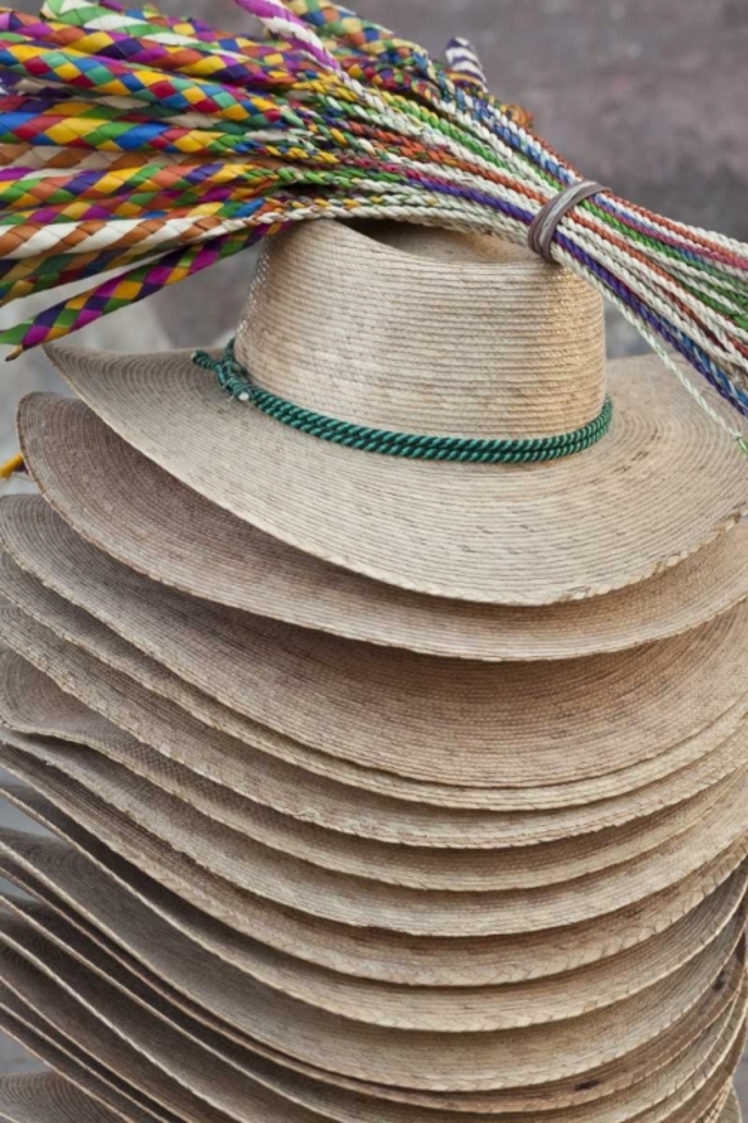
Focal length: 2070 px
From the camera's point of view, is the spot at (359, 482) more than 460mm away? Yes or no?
Yes
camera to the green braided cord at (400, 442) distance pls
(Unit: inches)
38in
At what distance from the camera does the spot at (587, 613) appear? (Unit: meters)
0.97m
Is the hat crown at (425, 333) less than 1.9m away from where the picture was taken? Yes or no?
Yes
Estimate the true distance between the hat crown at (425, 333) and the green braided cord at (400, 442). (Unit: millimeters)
53mm
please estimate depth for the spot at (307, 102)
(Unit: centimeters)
100cm
